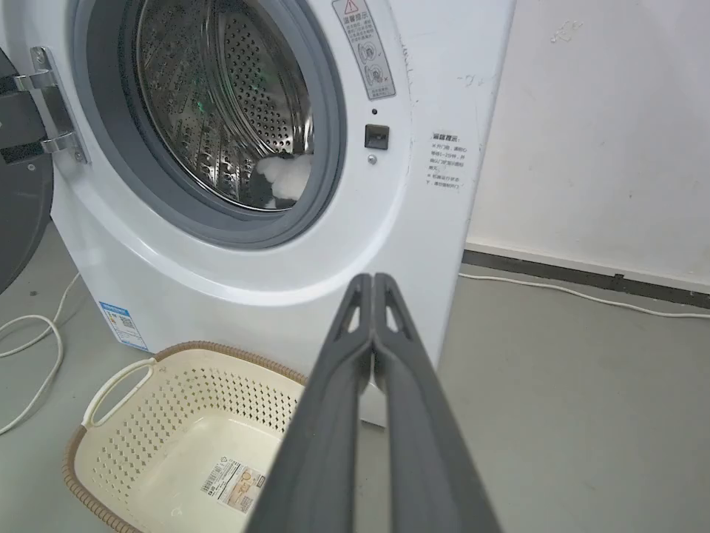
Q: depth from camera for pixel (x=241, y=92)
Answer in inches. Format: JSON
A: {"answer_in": 30.3}
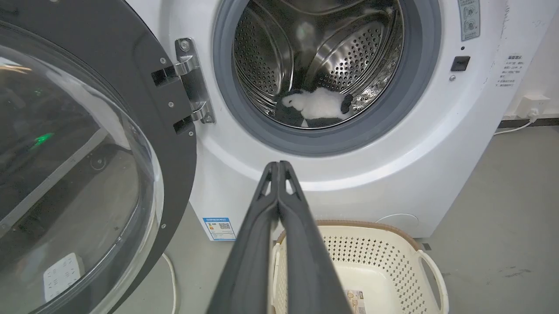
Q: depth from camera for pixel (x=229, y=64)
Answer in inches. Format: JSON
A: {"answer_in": 13.0}
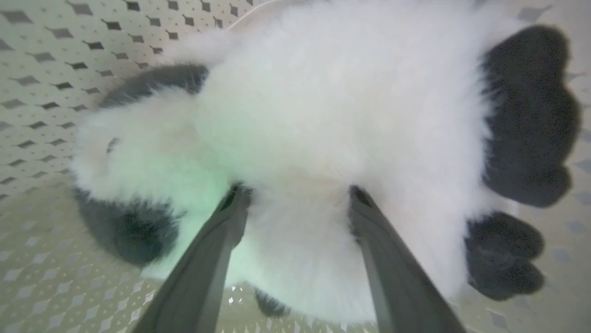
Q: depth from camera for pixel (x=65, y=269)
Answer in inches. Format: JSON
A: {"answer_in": 5.4}
